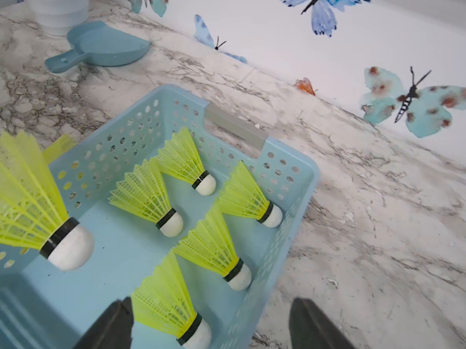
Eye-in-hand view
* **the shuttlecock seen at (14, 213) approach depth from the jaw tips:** 4.4 centimeters
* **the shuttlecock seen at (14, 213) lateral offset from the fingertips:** Left: 9.6 centimeters
